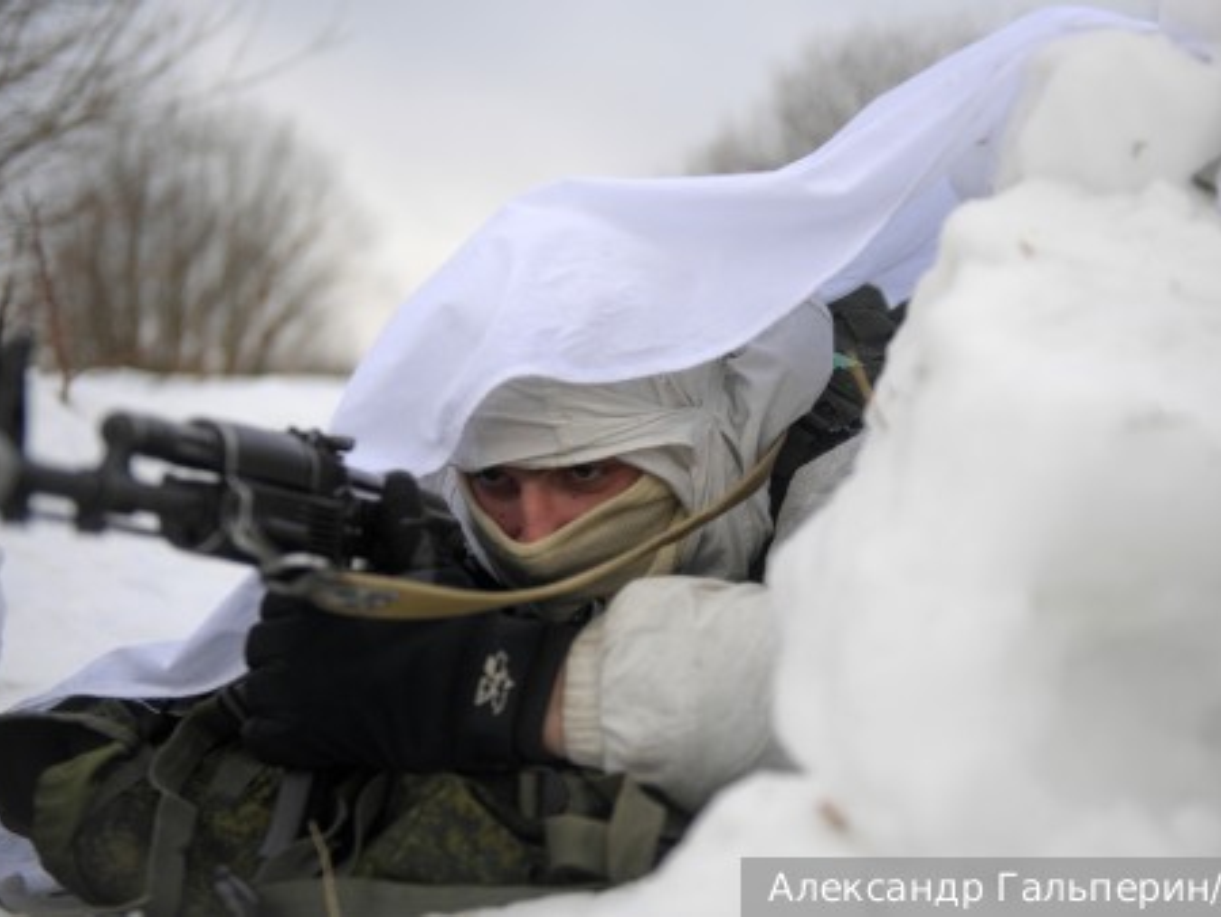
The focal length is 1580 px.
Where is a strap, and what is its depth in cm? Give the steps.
Location: (465, 603)
Edge pixels: (269, 587), (763, 484)
Apparent span = √((763 - 269)² + (587 - 484)²) = 505 px
True span ≈ 29.4 cm
Depth = focal length × true span / apparent span = 1580 × 29.4 / 505 = 92.0 cm
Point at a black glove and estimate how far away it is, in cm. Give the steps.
Location: (400, 690)
Edge pixels: (237, 690), (552, 690)
Apparent span = 552 - 237 = 315 px
True span ≈ 19.8 cm
Depth = focal length × true span / apparent span = 1580 × 19.8 / 315 = 99.3 cm
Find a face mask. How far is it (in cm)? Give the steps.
Location: (587, 541)
Edge pixels: (489, 560), (685, 514)
Apparent span = √((685 - 489)² + (560 - 514)²) = 201 px
True span ≈ 14.5 cm
Depth = focal length × true span / apparent span = 1580 × 14.5 / 201 = 114.0 cm
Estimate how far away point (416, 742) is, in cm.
98.7
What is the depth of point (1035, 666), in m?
0.703
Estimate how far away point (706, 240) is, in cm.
110.0
